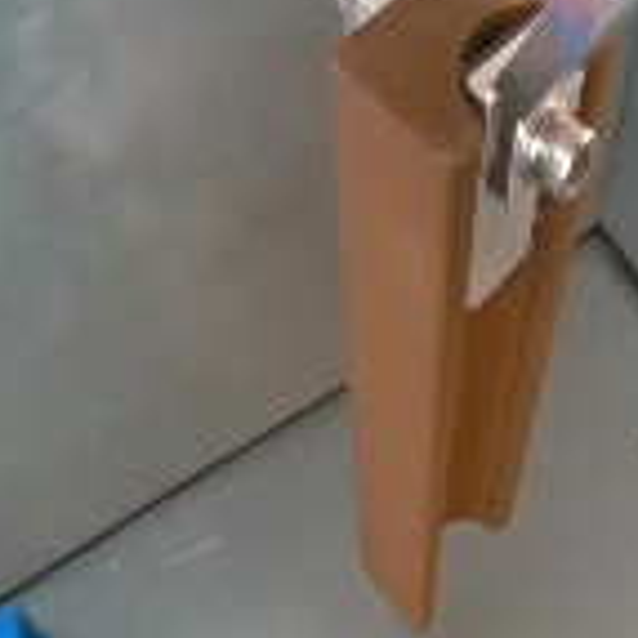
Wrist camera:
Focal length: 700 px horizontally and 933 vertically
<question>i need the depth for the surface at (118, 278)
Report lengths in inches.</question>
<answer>13.9in</answer>
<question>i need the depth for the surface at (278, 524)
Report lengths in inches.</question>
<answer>14.3in</answer>
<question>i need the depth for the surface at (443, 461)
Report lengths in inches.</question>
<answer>6.7in</answer>
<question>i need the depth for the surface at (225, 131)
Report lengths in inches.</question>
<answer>14.1in</answer>
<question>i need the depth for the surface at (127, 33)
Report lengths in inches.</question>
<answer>13.5in</answer>
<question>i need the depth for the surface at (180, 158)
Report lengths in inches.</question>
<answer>14.0in</answer>
